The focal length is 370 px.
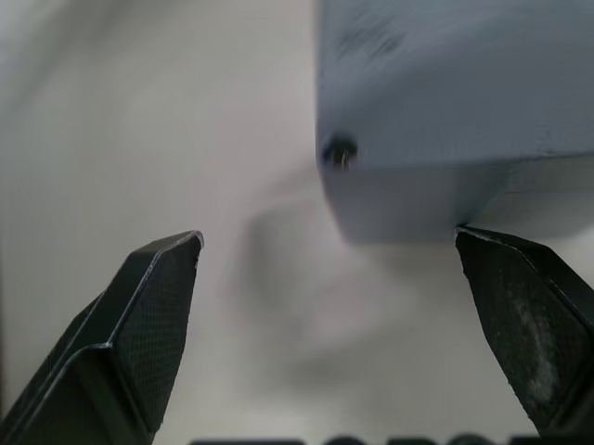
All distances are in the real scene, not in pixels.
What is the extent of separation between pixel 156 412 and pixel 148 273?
0.090 feet

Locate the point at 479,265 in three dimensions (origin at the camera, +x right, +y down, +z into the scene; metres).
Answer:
(0.043, 0.011, 0.084)

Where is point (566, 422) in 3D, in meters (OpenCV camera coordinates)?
(0.045, 0.034, 0.060)

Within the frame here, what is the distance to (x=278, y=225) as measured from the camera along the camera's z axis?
5.08 inches

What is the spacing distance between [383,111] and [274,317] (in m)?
0.07

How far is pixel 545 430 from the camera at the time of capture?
0.210ft

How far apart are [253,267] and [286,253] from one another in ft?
0.04

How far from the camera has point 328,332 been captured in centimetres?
11.2

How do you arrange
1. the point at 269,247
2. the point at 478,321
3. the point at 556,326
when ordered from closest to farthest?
the point at 556,326 → the point at 478,321 → the point at 269,247

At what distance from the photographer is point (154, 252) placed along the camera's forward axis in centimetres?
7.5

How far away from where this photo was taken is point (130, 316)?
62mm

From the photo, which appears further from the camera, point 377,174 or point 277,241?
point 277,241

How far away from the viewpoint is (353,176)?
0.07 m

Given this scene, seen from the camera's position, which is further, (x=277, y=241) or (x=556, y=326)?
(x=277, y=241)

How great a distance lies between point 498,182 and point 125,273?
0.08m

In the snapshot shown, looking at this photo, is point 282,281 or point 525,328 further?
point 282,281

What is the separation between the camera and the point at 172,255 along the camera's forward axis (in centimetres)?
8.1

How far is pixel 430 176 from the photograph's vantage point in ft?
0.24

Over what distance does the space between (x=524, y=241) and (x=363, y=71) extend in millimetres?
50

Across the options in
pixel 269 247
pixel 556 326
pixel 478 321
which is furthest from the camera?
pixel 269 247

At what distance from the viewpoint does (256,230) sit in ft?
0.43

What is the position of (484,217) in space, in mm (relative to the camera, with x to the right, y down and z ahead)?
(48, -1, 93)

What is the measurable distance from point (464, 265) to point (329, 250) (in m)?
0.04
